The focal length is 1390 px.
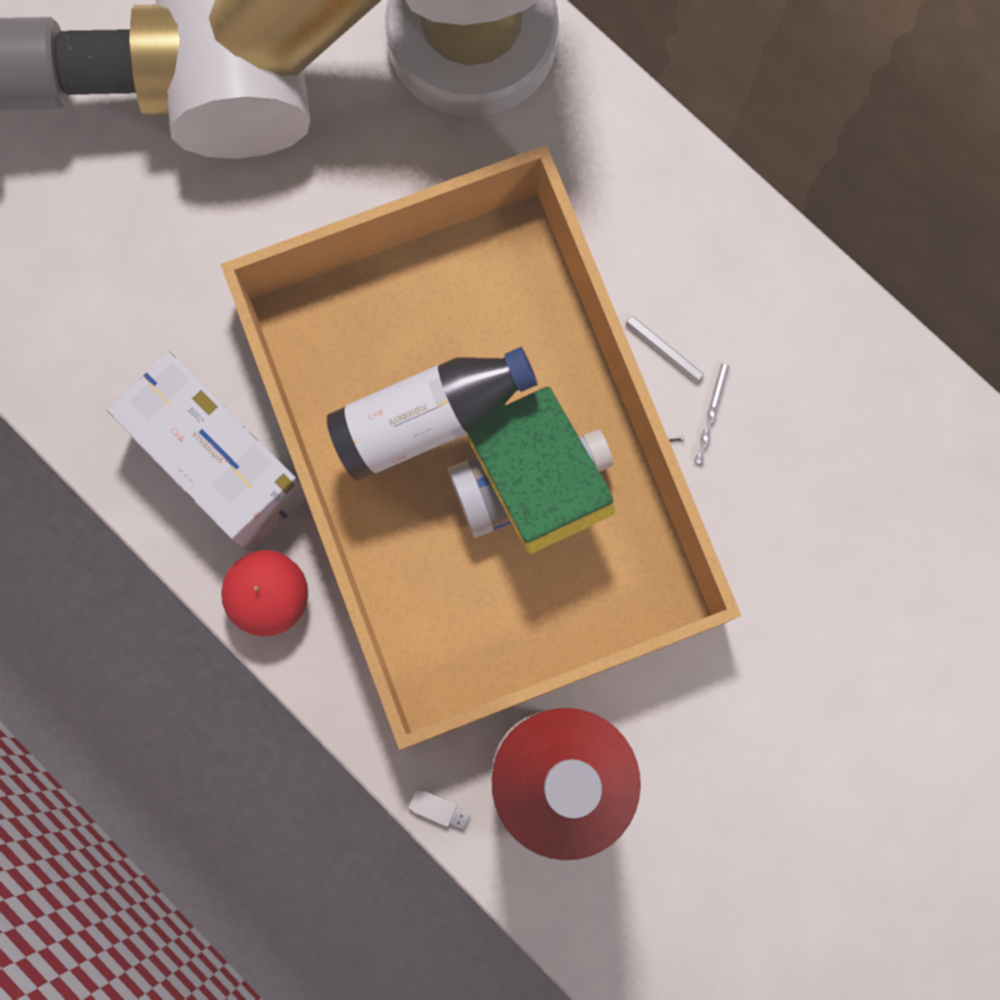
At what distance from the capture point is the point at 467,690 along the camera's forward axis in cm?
105.2

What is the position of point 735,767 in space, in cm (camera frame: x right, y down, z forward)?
(17.7, 20.1, 104.6)

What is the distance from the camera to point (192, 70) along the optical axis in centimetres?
101.8

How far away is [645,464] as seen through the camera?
1081mm

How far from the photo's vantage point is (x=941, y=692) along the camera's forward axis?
1056mm

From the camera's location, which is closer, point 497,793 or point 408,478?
point 497,793

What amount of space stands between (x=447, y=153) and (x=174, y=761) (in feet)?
2.963

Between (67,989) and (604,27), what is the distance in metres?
1.075

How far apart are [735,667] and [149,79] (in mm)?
622

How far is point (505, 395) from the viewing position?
982mm

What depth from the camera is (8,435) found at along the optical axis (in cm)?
176.6

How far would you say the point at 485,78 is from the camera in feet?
3.604

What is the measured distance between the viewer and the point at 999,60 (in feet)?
3.327

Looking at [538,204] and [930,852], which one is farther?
[538,204]

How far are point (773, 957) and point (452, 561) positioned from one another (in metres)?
0.377

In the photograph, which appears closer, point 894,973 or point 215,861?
point 894,973

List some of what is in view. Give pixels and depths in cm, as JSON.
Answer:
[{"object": "bottle", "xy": [426, 410], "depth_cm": 97.3}]

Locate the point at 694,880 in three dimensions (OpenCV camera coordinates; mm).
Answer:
(144, 282, 1033)
